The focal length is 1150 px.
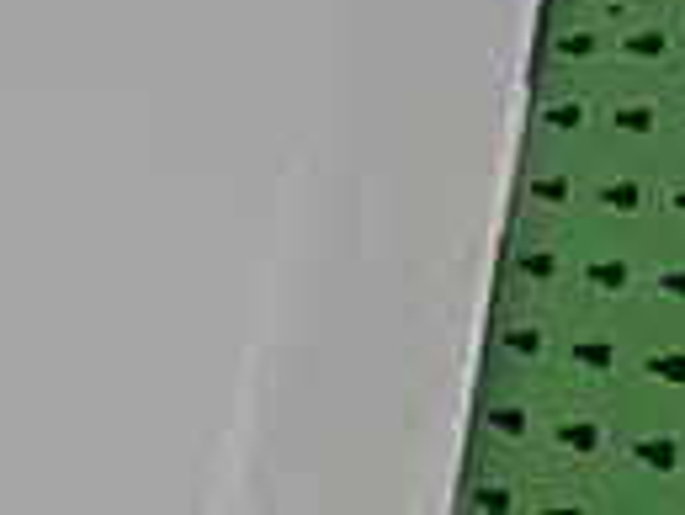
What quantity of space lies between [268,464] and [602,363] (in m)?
0.22

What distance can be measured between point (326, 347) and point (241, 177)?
0.12 meters

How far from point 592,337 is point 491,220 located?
99mm

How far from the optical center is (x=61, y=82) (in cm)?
48.6

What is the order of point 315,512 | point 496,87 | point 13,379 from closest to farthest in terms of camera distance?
point 13,379 < point 315,512 < point 496,87

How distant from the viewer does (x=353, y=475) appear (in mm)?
669

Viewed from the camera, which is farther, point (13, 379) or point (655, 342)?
point (655, 342)

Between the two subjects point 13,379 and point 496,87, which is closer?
point 13,379

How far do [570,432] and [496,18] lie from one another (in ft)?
0.86

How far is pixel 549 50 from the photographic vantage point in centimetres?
76.4

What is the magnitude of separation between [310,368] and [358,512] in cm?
9.9

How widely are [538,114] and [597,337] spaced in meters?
0.15

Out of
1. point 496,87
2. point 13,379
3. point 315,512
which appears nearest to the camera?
point 13,379

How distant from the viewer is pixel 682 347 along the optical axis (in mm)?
669

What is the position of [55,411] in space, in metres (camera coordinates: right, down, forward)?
(-0.125, 0.066, 0.510)

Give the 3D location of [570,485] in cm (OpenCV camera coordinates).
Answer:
(13.5, 13.4, 69.4)

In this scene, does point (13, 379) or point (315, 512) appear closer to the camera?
point (13, 379)

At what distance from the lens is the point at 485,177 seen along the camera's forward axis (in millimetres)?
737

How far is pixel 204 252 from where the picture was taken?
1.853 feet

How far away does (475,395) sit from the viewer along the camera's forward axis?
74.4 centimetres

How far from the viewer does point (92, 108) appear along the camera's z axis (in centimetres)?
50.1

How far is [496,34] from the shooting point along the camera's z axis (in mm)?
728

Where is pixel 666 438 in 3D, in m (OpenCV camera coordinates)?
(0.184, 0.102, 0.664)
